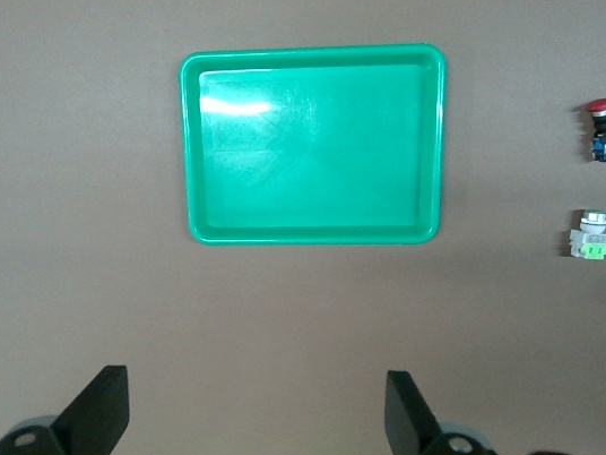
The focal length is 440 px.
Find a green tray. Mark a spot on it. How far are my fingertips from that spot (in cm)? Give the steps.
Where the fingertips would meet: at (257, 395), depth ≈ 16.4 cm
Green tray: at (312, 145), depth ≈ 59.3 cm
Forward = object depth - fingertip depth = 59.3 - 16.4 = 42.9 cm
Right of the fingertips ≈ 4.8 cm
Down from the fingertips ≈ -17.7 cm
Distance = √(forward² + right² + down²) = √(42.9² + 4.8² + (-17.7)²) = 46.7 cm
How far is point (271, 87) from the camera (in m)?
0.58
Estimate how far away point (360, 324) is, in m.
0.64
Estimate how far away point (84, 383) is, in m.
0.70
